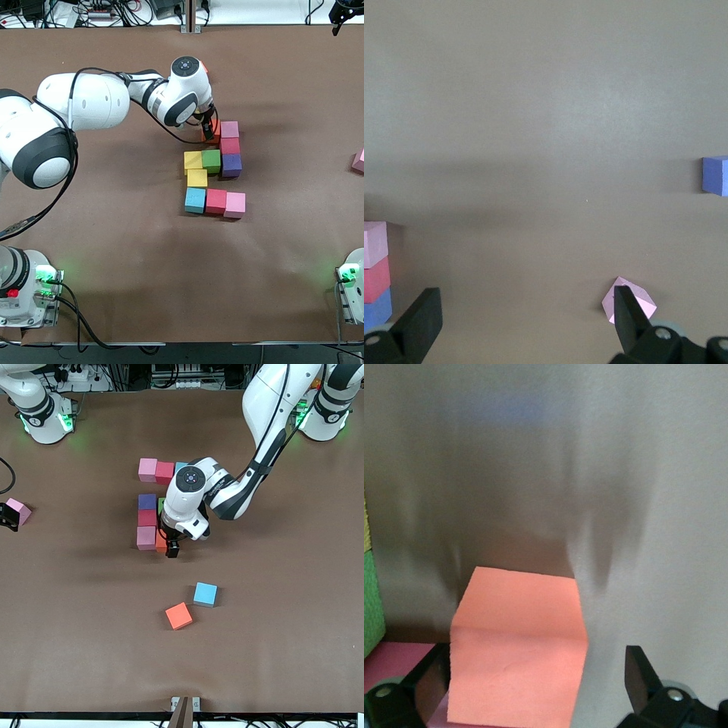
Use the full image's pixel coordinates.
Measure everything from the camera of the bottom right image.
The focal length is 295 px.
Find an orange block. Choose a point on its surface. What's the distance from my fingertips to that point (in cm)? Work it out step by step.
Where the fingertips would meet: pixel (539, 660), depth ~ 16.4 cm
Orange block: pixel (519, 648), depth ~ 12.7 cm
Ahead = object depth - fingertip depth = 12.7 - 16.4 = -3.7 cm
Right of the fingertips ~ -0.7 cm
Down from the fingertips ~ -1.9 cm
Total distance = sqrt(ahead**2 + right**2 + down**2) = sqrt((-3.7)**2 + (-0.7)**2 + (-1.9)**2) = 4.2 cm
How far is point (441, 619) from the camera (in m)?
0.191
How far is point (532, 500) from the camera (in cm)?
16.5
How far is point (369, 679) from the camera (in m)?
0.168
